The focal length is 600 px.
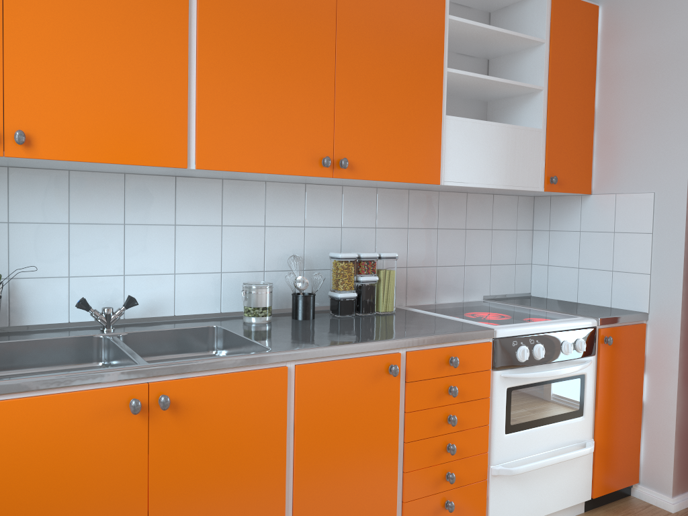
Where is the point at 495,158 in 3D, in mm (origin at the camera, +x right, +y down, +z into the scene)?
(747, -408, 2626)

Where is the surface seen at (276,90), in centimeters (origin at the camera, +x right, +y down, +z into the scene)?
(-17, -56, 205)

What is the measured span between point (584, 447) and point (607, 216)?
1.10 m

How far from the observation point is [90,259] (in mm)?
2111

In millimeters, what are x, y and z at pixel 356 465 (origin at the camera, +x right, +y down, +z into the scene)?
(98, 693, 1928)

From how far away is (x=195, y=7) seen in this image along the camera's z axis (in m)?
1.91

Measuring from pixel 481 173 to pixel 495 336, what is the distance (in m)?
0.75

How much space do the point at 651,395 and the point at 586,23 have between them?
1777 mm

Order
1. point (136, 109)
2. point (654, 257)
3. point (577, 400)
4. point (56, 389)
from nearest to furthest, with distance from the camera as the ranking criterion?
1. point (56, 389)
2. point (136, 109)
3. point (577, 400)
4. point (654, 257)

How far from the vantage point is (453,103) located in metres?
2.95

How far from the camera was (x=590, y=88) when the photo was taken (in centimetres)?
292

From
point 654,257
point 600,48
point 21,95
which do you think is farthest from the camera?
point 600,48

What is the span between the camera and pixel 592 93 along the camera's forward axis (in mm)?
2923

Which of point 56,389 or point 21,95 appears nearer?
point 56,389

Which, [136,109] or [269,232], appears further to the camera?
[269,232]

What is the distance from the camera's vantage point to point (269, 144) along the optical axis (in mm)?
2052

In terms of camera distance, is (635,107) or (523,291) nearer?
(635,107)

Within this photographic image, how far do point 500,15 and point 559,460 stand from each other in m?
2.10

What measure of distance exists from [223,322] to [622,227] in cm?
192

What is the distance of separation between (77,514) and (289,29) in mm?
1621

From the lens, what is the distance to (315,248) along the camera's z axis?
258cm

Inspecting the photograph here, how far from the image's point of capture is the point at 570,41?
9.26ft

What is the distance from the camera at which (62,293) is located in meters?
2.07
